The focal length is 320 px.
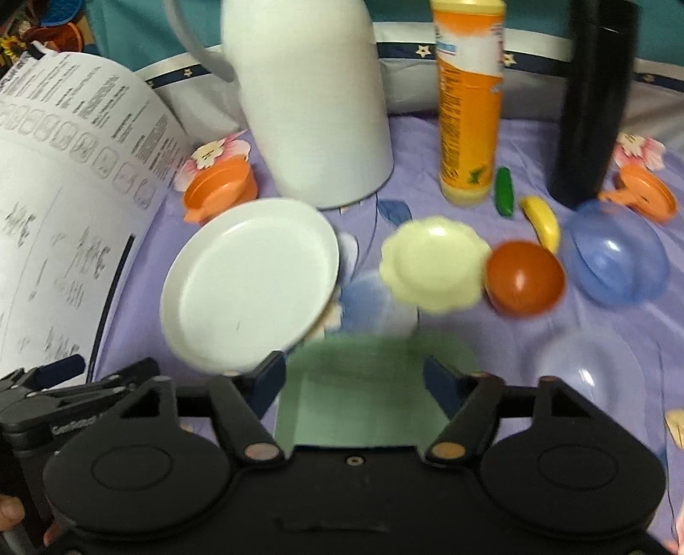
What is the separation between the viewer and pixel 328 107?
243 millimetres

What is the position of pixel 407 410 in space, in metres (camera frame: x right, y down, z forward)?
(0.037, 0.089, 0.205)

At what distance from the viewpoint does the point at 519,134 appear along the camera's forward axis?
13.46 inches

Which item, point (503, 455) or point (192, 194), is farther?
point (192, 194)

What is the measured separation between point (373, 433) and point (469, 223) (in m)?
0.204

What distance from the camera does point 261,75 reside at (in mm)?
211

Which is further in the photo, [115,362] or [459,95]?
[115,362]

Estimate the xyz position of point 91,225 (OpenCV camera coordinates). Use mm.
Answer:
(-337, -73, 298)

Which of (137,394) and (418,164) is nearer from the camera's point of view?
(137,394)

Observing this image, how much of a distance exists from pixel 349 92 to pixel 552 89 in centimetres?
23.0

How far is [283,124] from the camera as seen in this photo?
25.5 cm

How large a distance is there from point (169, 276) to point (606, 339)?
0.419 meters

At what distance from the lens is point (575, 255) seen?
8.32 inches

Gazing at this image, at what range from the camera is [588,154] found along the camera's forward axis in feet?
0.725

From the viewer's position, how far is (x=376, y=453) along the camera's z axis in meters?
0.056

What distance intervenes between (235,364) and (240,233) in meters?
0.148

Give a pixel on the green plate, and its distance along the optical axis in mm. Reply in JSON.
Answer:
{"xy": [367, 392], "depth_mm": 217}

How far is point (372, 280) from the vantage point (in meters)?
0.272
